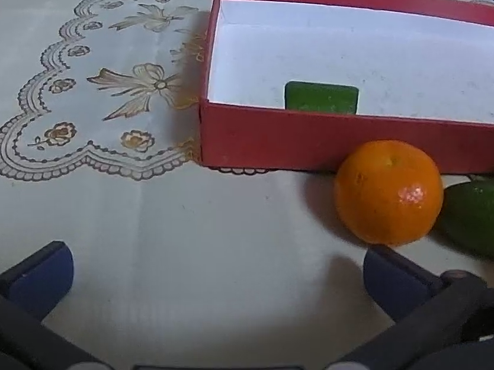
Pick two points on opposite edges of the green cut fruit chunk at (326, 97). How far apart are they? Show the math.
Actual span ≈ 3.4 cm
Opposite edges: (284, 94), (357, 100)
Apparent span = √((357 − 284)² + (100 − 94)²) = 73 px
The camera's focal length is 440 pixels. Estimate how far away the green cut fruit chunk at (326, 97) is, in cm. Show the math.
Distance = focal length × actual span ÷ apparent span = 440 × 3.4 ÷ 73 = 20.5 cm
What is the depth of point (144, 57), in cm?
30.1
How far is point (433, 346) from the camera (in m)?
0.068
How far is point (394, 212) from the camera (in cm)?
15.3
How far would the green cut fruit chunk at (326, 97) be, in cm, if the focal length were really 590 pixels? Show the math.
Distance = focal length × actual span ÷ apparent span = 590 × 3.4 ÷ 73 = 27.5 cm
